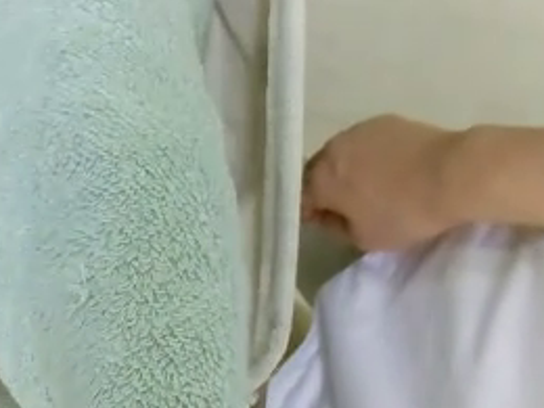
The depth at pixel (x=476, y=151) is 397 millimetres.
From where the picture was taken, pixel (x=21, y=337) is about 126 millimetres away.
The depth at pixel (x=540, y=99) is 1456 millimetres.
Pixel (x=187, y=375) sits 113 millimetres from the camera.
In camera coordinates, pixel (x=97, y=93) has a depth of 140 millimetres.
